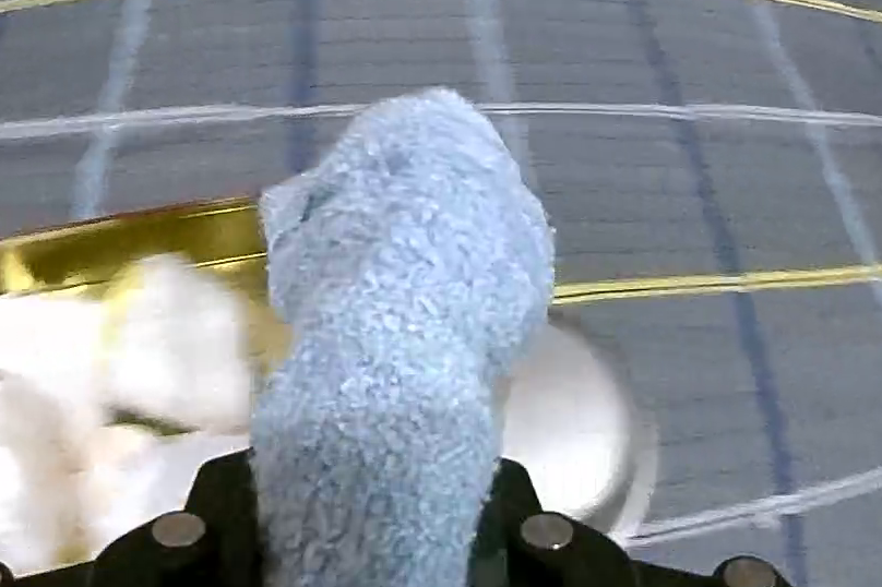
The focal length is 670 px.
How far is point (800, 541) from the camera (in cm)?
21.3
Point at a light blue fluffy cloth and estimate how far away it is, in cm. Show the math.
Position in the image: (410, 253)
Edge pixels: (253, 417), (497, 428)
Apparent span = sqrt((497 - 253)**2 + (428 - 417)**2) = 244 px
Physical span ~ 3.3 cm
Distance = focal length * physical span / apparent span = 670 * 3.3 / 244 = 9.1 cm
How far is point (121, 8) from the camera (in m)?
0.378
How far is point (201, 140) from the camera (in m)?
0.326
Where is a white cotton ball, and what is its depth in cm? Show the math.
Position in the image: (180, 362)
Edge pixels: (176, 424), (185, 260)
Apparent span = sqrt((185 - 176)**2 + (424 - 260)**2) = 164 px
Physical span ~ 5.6 cm
Distance = focal length * physical span / apparent span = 670 * 5.6 / 164 = 22.9 cm
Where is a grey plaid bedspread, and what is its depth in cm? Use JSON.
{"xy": [781, 165], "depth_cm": 32.3}
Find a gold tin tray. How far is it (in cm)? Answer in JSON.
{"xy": [216, 234], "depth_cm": 26.1}
